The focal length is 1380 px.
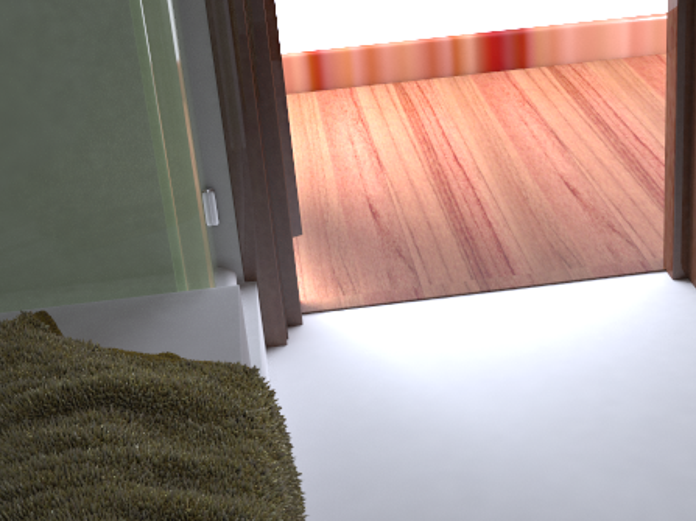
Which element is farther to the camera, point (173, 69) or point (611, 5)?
point (611, 5)

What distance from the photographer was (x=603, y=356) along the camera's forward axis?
2279 mm

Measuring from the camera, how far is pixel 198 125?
7.45 ft

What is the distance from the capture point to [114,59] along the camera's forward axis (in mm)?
1464

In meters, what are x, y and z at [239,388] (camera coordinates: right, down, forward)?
(-0.10, 0.12, 1.27)

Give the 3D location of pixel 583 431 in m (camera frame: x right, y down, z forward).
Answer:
(0.36, 0.26, 2.06)

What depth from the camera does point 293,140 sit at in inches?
137

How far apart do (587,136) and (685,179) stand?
87 centimetres

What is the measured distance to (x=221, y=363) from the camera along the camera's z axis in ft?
4.32

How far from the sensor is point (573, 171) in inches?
122

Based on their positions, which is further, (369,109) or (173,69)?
(369,109)

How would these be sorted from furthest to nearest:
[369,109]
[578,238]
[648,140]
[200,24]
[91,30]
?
1. [369,109]
2. [648,140]
3. [578,238]
4. [200,24]
5. [91,30]

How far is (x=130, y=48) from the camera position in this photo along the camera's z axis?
1461 mm

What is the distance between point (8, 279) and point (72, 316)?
0.09m

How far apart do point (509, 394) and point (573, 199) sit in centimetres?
85

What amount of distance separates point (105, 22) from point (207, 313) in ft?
1.04

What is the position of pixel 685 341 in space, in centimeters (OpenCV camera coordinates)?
(57, 14, 230)

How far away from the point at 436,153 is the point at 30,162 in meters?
1.89

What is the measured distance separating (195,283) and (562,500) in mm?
651

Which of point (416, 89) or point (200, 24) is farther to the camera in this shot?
point (416, 89)

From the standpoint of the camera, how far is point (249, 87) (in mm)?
2251

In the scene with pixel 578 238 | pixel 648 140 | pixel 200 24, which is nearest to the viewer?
pixel 200 24

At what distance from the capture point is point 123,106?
148 centimetres
